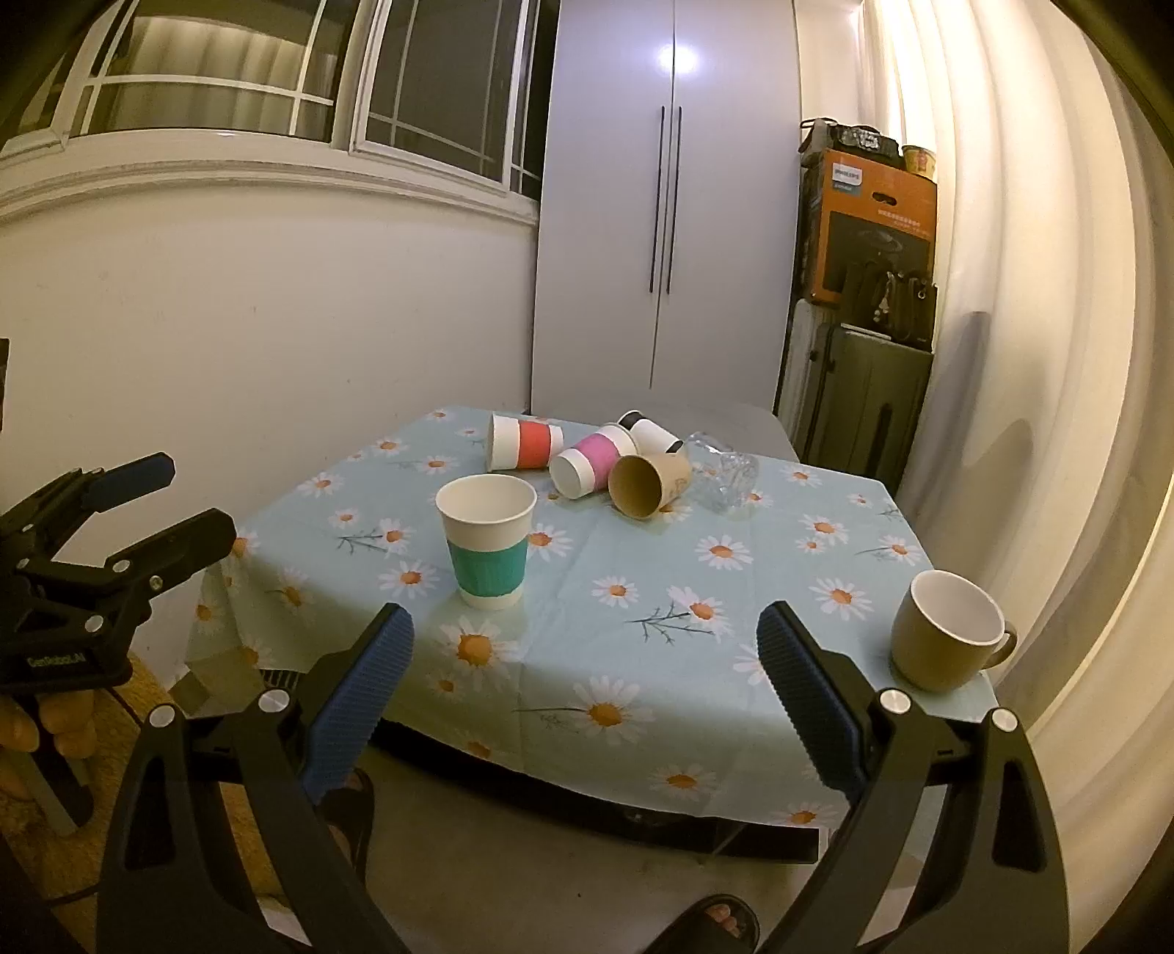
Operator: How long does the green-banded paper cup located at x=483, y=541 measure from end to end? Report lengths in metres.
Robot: 0.105
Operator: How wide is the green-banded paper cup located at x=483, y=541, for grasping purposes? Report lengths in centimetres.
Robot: 6.0
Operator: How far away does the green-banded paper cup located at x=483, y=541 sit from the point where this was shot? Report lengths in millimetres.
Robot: 307
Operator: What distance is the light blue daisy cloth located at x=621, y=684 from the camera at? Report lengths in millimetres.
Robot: 288
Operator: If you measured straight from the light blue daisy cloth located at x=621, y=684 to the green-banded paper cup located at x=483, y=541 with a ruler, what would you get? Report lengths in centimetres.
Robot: 13.8
